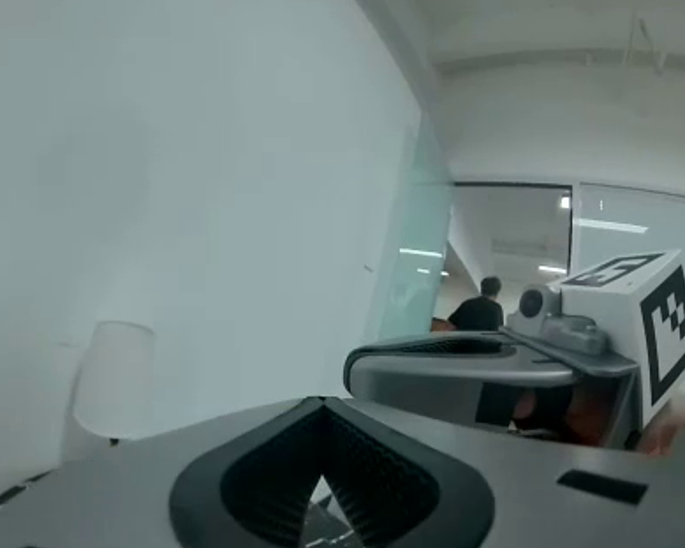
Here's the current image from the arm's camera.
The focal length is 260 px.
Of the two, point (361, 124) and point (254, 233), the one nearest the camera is point (254, 233).
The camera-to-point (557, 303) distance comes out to 144 mm.
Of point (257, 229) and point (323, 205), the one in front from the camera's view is point (257, 229).
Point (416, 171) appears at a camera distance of 1465 mm.
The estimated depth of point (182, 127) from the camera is 503 mm.
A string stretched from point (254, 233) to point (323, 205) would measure 306 mm.
